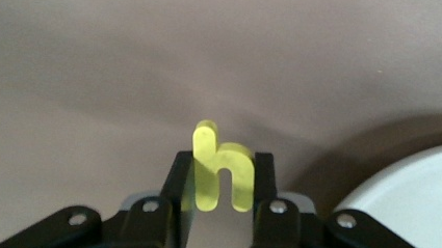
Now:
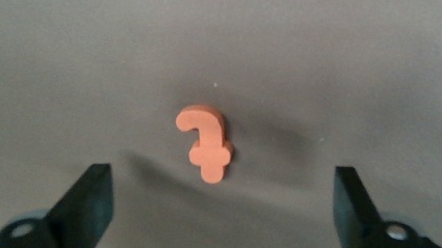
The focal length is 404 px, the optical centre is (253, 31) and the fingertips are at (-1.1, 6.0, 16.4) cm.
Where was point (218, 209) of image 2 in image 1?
[82, 8]
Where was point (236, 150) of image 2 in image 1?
out of view
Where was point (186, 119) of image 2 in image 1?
out of view
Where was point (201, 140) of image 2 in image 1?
out of view
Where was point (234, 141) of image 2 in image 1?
out of view
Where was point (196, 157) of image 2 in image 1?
out of view
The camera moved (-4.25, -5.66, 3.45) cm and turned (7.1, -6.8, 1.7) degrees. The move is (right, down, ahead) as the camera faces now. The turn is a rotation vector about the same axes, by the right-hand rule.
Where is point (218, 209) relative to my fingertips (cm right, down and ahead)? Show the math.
Same point in image 1: (82, 8)
Lens distortion: small
Without the rotation = (82, 8) rotated by (-7.1, 6.8, -1.7) degrees = (136, 62)
Disparity in y = 62 - 209 = -147 px
Pixels from centre = 62 - 31 = 31 px
Depth = (focal length * move down - pixels from centre * move ahead) / disparity = (404 * (-5.66) - 31 * 3.45) / (-147) = (-2286.64 - 106.95) / (-147) = -2393.59 / (-147) = 16.3 cm
Right of the camera = (x - centre x) * depth / focal length = (218 - 253) * 16.3 / 404 = -1.4 cm
Down from the camera = (y - centre y) * depth / focal length = (209 - 31) * 16.3 / 404 = 7.2 cm
Offset = (right, down, depth) - fingertips = (-1.4, 7.2, 16.3) - (-1.1, 6.0, 16.4) = (-0.3, 1.2, -0.1) cm
Between the fingers? maybe
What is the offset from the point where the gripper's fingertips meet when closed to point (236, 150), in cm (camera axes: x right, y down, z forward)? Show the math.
Same point in image 1: out of view, so can't triangulate
Depth ≈ 16.6 cm
Right of the camera = (x - centre x) * depth / focal length = (236 - 253) * 16.6 / 404 = -0.7 cm
Down from the camera = (y - centre y) * depth / focal length = (150 - 31) * 16.6 / 404 = 4.9 cm
Offset = (right, down, depth) - fingertips = (-0.7, 4.9, 16.6) - (-1.1, 6.0, 16.4) = (0.4, -1.1, 0.2) cm
Between the fingers? maybe
